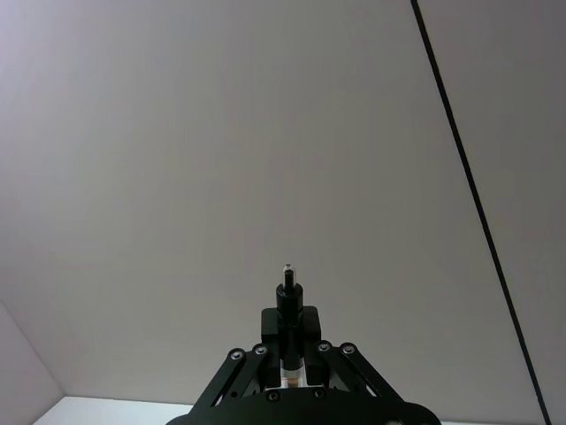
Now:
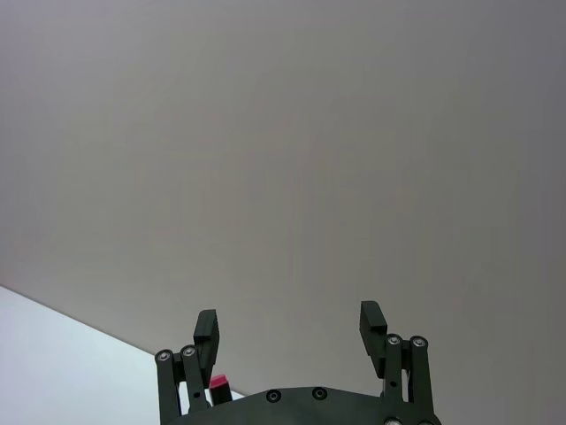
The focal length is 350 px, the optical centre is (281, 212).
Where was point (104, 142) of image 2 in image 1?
[109, 258]
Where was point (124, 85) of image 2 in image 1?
[108, 214]
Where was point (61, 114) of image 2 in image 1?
[70, 249]
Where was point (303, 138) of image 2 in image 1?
[242, 211]
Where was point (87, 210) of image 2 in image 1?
[116, 312]
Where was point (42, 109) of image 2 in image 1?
[55, 250]
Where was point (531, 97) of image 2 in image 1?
[361, 143]
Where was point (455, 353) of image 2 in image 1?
[405, 320]
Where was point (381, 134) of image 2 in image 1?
[288, 192]
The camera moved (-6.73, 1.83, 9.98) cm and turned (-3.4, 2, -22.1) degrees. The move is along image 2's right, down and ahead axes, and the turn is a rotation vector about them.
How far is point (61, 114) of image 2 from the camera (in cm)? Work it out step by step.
Match in image 1: (70, 249)
Lens distortion: small
Without the rotation = (70, 249) rotated by (3.4, -2, 22.1) degrees = (58, 143)
Shift in y = 143 − 114 = 29 px
Pixels from centre = 143 − 212 = -69 px
Depth = (focal length × move down − pixels from centre × move ahead) / shift = (350 × 1.83 − (-69) × 9.98) / 29 = (640.5 − (-688.62)) / 29 = 1329.12 / 29 = 45.8 cm
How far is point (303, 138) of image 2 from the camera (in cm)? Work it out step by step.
Match in image 1: (242, 211)
Lens distortion: small
Without the rotation = (242, 211) rotated by (3.4, -2, 22.1) degrees = (237, 174)
Shift in x = 237 − 303 = -66 px
Pixels from centre = 237 − 281 = -44 px
Depth = (focal length × move right − pixels from centre × move ahead) / shift = (350 × (-6.73) − (-44) × 9.98) / (-66) = (-2355.5 − (-439.12)) / (-66) = -1916.38 / (-66) = 29.0 cm
